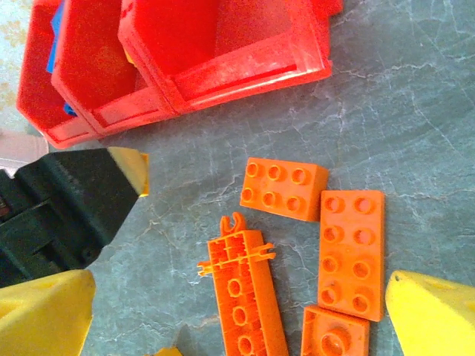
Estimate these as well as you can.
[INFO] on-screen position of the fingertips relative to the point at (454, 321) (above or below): above
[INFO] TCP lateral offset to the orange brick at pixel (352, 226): right by 2.3 inches
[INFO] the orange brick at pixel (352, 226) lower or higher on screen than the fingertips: higher
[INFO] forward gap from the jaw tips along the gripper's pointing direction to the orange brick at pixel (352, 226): 2.2 inches
